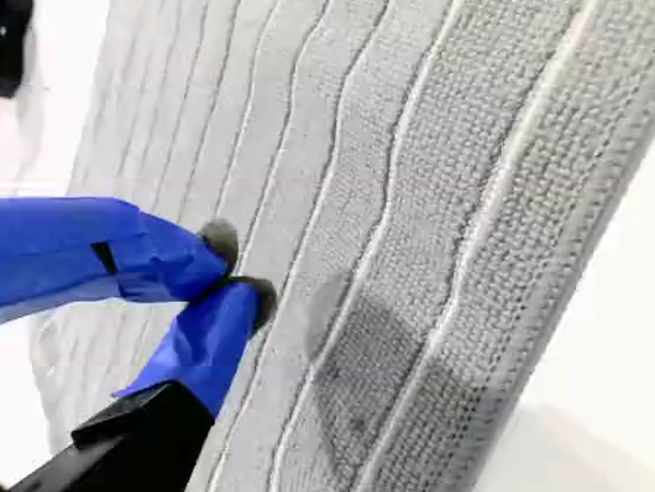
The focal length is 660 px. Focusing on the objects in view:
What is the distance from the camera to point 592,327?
0.107 meters

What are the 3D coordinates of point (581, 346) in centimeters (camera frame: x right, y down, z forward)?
(4.0, 1.6, 10.9)

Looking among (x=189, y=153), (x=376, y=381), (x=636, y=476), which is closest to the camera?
(x=636, y=476)

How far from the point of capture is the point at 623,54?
0.104 meters

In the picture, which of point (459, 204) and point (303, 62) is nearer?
point (459, 204)

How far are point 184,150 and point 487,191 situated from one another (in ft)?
0.436

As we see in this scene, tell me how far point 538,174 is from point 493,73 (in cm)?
2.2

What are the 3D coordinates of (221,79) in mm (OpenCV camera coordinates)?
(-34, -53, 209)

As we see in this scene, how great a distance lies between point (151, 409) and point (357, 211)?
0.223 ft

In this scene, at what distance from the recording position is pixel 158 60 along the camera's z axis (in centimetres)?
25.4

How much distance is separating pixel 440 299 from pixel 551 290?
2.2 centimetres

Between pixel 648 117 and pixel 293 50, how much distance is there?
100mm

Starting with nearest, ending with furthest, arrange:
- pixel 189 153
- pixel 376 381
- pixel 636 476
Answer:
pixel 636 476, pixel 376 381, pixel 189 153

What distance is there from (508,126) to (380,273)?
0.132 feet

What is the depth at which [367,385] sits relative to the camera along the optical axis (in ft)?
0.458

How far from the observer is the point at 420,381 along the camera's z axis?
5.05 inches

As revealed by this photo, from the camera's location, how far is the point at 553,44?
0.371 ft

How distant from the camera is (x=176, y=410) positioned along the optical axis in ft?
0.331

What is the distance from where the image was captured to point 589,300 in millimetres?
107

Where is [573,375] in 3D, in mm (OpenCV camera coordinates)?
(40, 21, 110)

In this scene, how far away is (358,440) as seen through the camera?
0.461 feet

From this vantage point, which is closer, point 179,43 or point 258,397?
point 258,397

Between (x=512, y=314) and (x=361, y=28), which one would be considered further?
(x=361, y=28)
